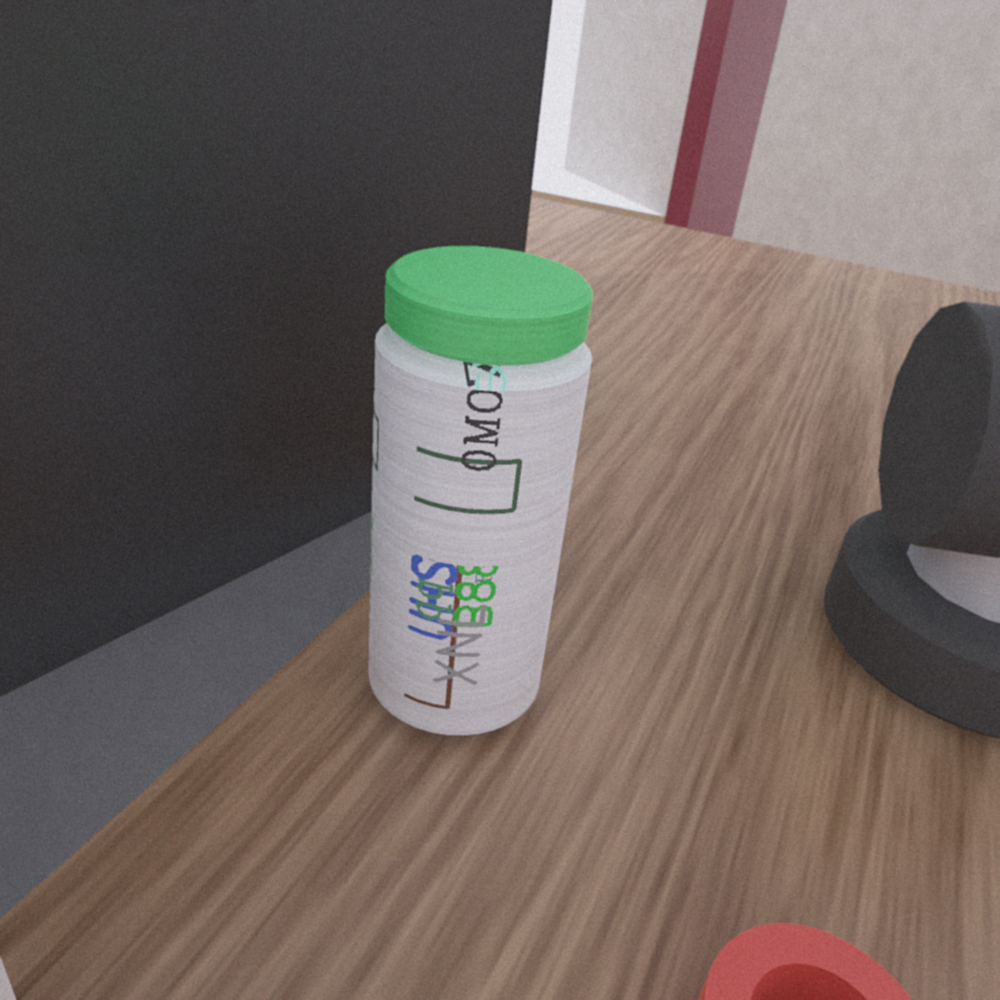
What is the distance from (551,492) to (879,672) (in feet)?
0.542

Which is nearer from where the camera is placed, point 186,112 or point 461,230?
point 186,112

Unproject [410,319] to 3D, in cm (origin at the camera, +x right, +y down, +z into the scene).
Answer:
(-2.2, -4.5, 21.5)

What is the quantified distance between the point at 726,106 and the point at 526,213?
1008 mm

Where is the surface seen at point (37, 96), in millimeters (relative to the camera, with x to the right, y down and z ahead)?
(-117, -102, 218)

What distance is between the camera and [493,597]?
249 mm

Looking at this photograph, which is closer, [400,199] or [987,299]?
[400,199]

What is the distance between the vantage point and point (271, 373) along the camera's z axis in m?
0.315

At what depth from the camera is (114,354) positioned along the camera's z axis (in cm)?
26.3

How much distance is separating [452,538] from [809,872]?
144mm

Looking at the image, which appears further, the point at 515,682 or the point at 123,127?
the point at 515,682

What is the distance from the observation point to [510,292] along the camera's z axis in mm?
217

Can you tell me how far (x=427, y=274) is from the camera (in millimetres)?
223

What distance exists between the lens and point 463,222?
14.34 inches

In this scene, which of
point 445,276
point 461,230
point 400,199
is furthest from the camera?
point 461,230

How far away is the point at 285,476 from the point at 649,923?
20.7cm

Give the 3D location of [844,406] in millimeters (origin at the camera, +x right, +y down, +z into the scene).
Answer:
(221, -60, 551)

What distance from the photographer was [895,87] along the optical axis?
3217 millimetres

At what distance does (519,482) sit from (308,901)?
12.6cm

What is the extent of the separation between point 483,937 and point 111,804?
0.114 metres

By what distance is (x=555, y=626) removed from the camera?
0.337m

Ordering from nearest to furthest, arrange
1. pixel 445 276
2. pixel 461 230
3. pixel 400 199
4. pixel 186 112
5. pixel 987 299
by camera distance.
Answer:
pixel 445 276 → pixel 186 112 → pixel 400 199 → pixel 461 230 → pixel 987 299

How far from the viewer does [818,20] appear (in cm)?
348.2
